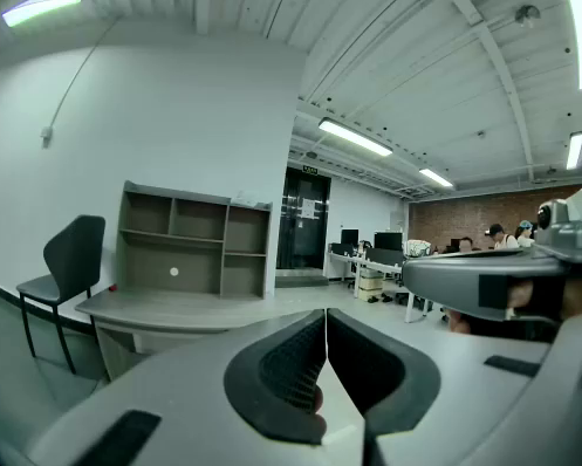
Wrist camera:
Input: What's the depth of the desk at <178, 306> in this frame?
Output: 0.83 m
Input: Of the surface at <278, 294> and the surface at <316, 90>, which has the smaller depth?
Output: the surface at <316, 90>
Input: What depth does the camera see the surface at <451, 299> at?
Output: 0.08 m
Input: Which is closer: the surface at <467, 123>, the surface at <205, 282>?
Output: the surface at <205, 282>
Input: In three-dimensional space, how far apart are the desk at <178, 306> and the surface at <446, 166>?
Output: 4.78 m
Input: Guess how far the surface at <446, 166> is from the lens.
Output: 2.82 m
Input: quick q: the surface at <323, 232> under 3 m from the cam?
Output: no
